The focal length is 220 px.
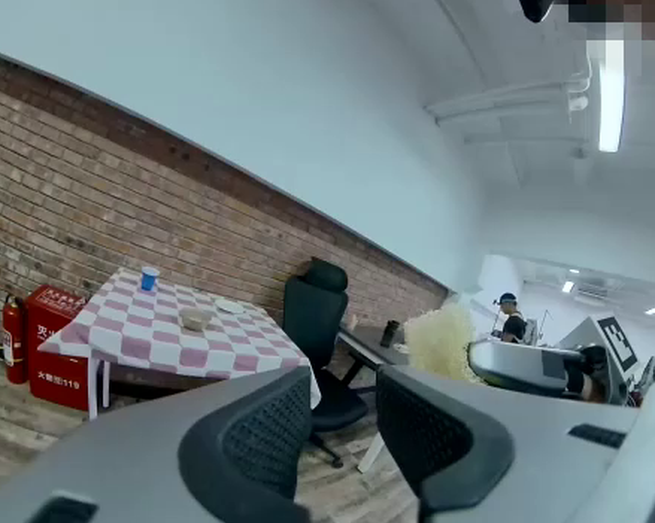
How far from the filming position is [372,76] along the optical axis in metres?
1.395

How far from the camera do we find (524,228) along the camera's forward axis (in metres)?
2.393

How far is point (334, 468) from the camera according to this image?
1.163 metres

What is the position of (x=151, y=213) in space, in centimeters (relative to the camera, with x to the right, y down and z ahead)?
(-90.6, -24.2, 100.6)

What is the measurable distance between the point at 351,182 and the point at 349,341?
1135 mm

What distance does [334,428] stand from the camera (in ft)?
3.522

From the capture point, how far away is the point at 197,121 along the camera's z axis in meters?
0.915

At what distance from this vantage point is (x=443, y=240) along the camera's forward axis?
7.676 ft

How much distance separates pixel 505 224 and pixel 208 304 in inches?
138.34

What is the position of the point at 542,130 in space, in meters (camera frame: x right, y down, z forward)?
(2.193, -1.374, 1.562)

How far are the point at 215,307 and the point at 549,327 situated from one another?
5202mm

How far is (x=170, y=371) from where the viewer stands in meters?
0.615

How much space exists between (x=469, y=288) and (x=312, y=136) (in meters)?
2.795

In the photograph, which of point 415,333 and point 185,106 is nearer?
point 415,333

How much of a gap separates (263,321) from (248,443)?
119.5 cm

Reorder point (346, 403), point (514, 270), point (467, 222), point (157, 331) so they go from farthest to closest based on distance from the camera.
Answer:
point (514, 270)
point (467, 222)
point (346, 403)
point (157, 331)

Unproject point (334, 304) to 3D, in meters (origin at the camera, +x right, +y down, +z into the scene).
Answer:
(0.052, 0.313, 1.618)

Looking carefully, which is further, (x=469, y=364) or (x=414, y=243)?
(x=414, y=243)

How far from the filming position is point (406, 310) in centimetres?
243.7

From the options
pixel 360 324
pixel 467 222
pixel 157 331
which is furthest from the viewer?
pixel 467 222

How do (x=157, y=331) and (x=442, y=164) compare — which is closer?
(x=157, y=331)

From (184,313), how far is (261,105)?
1.086 meters

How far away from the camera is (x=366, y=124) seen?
57.52 inches
